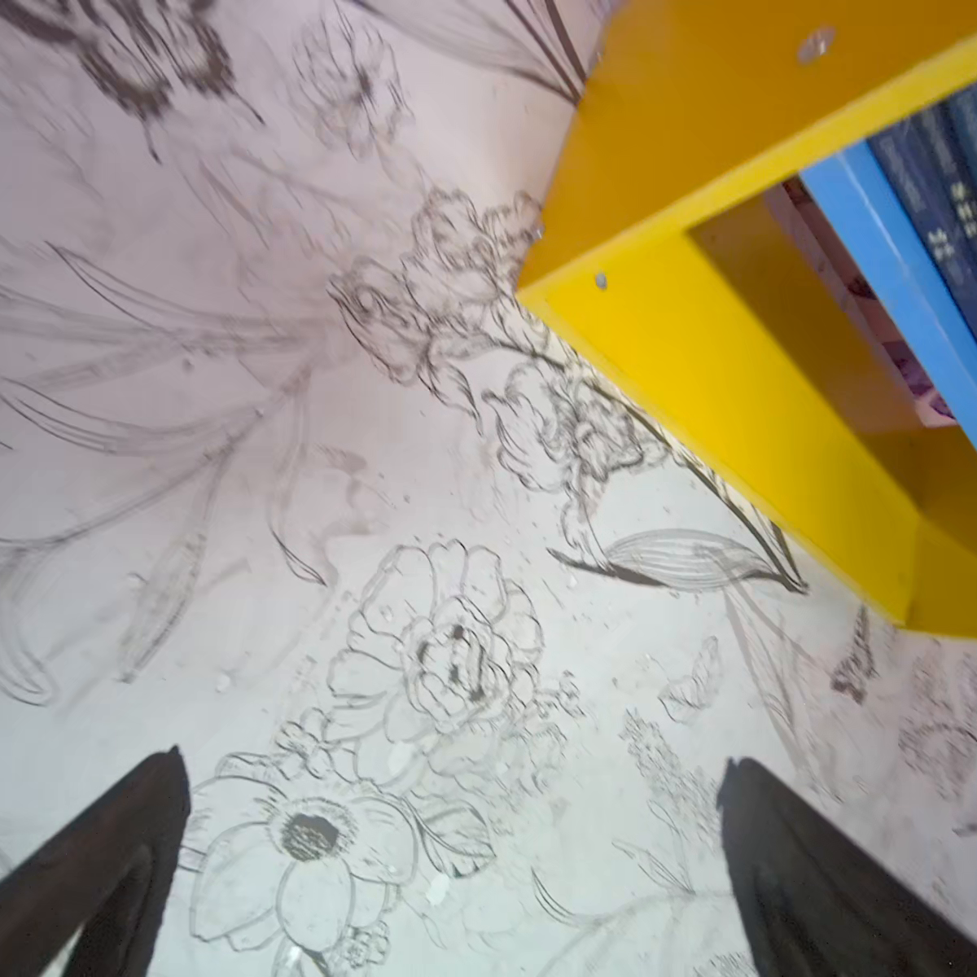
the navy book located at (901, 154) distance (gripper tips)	229 mm.
